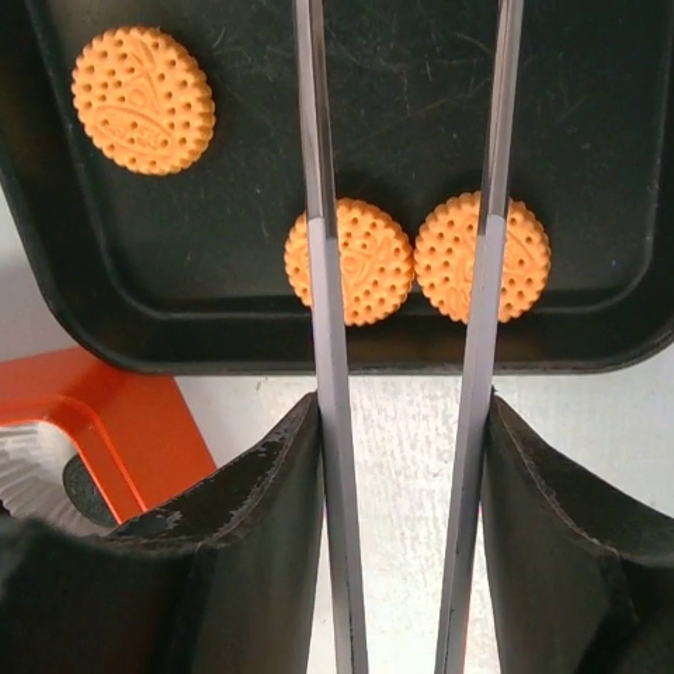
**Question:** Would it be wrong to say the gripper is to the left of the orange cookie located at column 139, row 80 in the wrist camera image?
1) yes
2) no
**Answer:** 1)

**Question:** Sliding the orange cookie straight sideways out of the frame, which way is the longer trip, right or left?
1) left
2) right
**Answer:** 2)

